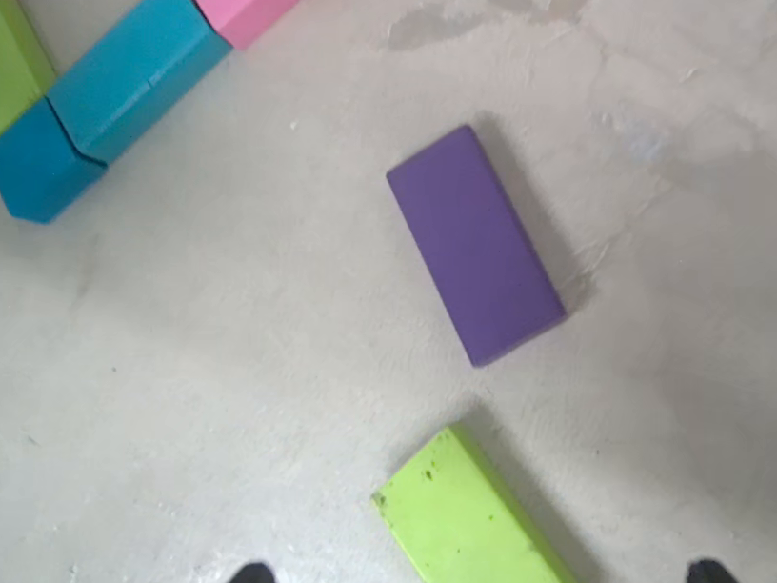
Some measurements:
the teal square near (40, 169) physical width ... 0.030m
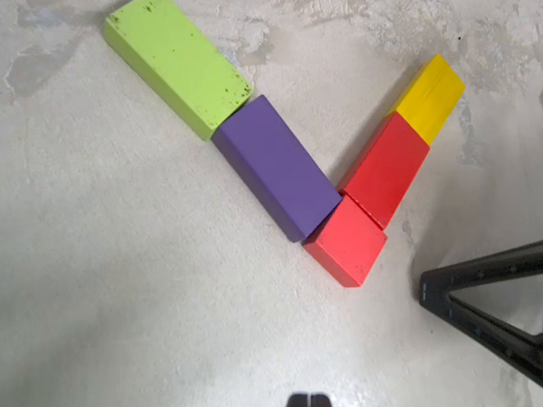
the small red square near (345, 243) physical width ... 0.031m
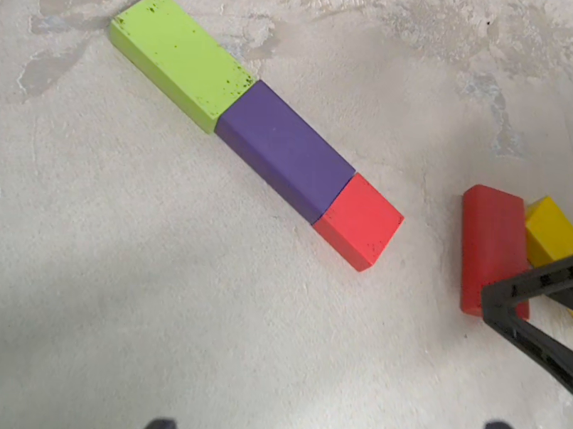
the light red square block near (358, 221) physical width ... 0.030m
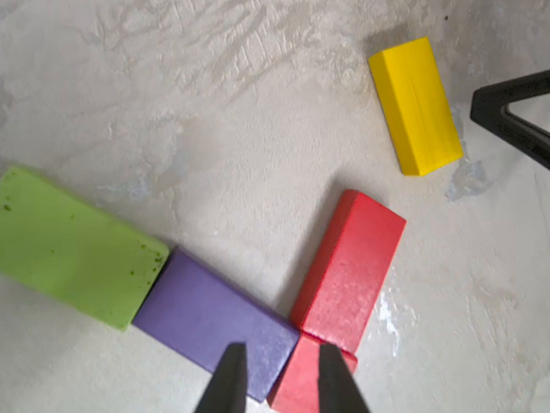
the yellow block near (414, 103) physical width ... 0.034m
